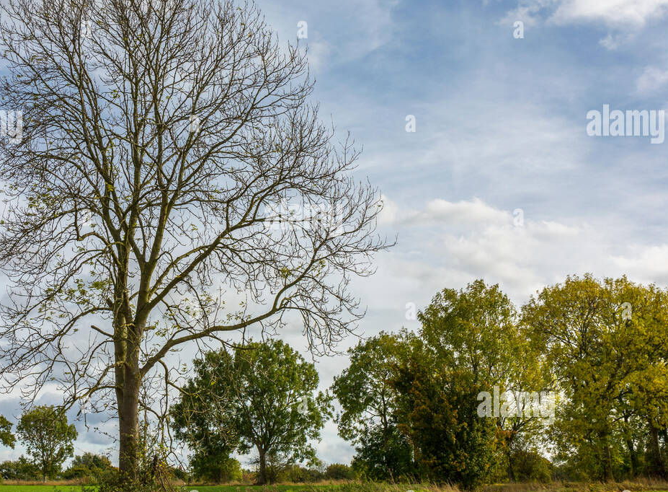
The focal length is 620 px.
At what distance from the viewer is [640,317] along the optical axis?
39.8 m

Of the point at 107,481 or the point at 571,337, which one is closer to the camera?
the point at 107,481

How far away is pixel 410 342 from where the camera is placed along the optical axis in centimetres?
3983

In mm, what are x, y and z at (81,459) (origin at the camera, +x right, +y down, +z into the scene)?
(-12335, 10409, 29618)

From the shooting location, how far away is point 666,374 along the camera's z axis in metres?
37.6

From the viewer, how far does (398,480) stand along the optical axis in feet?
115

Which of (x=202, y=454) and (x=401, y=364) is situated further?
(x=401, y=364)

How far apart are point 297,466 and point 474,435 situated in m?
20.0

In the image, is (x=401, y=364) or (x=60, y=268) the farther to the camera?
(x=401, y=364)

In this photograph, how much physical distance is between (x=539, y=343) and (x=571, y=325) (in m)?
2.32

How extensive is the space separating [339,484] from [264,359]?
14.9 meters

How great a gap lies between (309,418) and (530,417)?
17.1 m

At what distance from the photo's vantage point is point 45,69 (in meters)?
17.5

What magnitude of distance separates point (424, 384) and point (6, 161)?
24.5m

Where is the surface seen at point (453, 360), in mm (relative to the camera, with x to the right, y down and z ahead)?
(7106, 6831, 37372)

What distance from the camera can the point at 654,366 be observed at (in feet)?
124

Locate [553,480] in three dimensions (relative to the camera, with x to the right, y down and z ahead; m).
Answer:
(13.91, 14.96, 40.11)

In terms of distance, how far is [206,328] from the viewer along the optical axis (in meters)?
17.2

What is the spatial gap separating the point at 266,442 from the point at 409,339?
15.3m

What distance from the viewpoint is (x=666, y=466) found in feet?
127

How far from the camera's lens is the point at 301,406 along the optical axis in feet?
159
